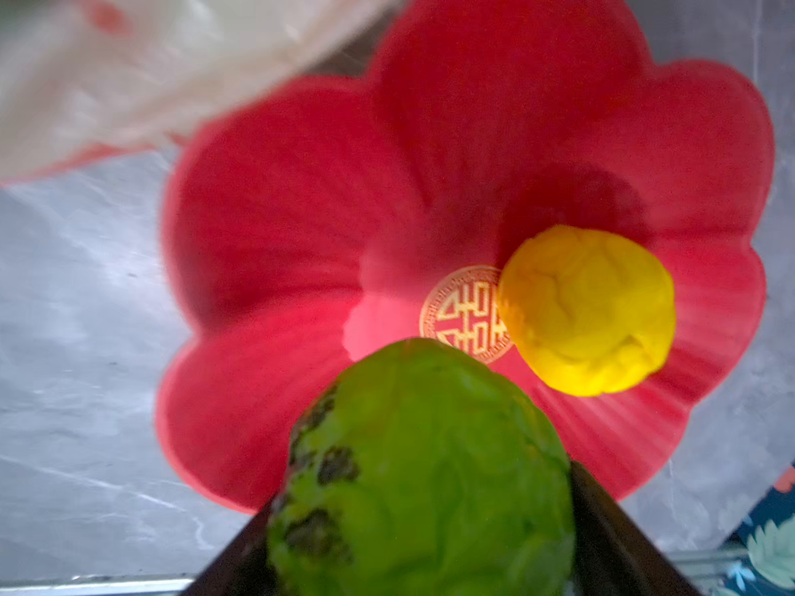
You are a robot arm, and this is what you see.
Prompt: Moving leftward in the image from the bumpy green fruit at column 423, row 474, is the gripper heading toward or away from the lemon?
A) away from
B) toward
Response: A)

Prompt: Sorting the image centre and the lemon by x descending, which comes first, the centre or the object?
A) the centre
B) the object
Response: B)

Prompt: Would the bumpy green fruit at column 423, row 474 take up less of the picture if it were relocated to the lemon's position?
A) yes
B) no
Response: A)

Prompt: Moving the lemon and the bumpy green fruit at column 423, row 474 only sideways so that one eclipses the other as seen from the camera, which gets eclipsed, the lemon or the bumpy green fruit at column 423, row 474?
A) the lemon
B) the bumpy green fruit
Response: A)

